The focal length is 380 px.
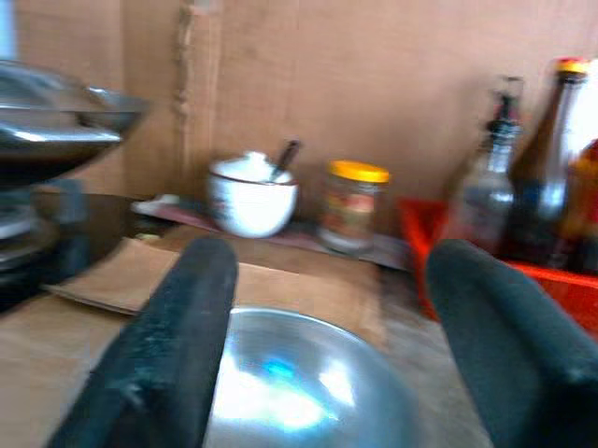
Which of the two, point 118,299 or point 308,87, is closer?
point 118,299

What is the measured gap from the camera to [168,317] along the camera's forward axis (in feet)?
0.212

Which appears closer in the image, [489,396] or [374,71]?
[489,396]

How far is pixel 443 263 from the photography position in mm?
95

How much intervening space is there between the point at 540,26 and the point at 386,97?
8.09 inches

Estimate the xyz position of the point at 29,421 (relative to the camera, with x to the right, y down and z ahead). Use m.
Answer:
(-0.147, 0.110, 0.208)

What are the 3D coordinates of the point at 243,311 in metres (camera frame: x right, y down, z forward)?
(-0.036, 0.058, 0.244)

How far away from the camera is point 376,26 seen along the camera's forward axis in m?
0.519

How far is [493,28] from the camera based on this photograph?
49.3 centimetres

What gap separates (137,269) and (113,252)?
0.222 ft

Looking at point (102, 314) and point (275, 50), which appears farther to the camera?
point (275, 50)

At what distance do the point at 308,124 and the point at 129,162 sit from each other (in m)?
0.318

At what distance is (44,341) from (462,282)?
0.970 ft

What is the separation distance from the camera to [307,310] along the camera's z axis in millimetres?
359

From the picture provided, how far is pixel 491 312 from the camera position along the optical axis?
0.072 metres

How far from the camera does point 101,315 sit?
12.18 inches

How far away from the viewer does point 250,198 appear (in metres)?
0.502

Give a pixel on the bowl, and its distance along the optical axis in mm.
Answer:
[299,383], 230 mm
